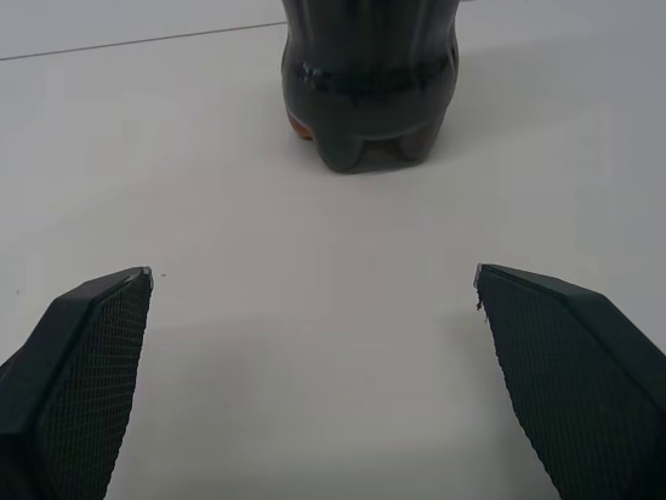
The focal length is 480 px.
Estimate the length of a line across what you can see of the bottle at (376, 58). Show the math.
True size ≈ 5.5 cm
Edges: (283, 58), (457, 58)
Apparent size = 457 - 283 = 174 px
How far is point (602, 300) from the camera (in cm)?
7.4
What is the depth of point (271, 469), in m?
0.104
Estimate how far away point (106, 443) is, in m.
0.074
